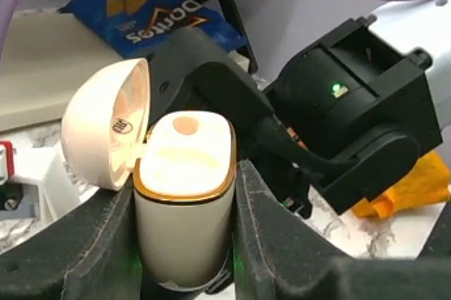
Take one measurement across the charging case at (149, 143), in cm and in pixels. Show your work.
Actual size ~ 4.9 cm
Endpoints: (98, 73), (226, 250)
Apparent size = sqrt((226 - 98)**2 + (250 - 73)**2) = 218 px
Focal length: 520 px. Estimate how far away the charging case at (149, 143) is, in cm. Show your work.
Distance from the camera = focal length * actual size / apparent size = 520 * 4.9 / 218 = 11.7 cm
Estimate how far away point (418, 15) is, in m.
0.270
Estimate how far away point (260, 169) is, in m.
0.260
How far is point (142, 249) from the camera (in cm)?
11.4
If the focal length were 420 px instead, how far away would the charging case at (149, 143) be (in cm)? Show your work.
Distance from the camera = focal length * actual size / apparent size = 420 * 4.9 / 218 = 9.4 cm
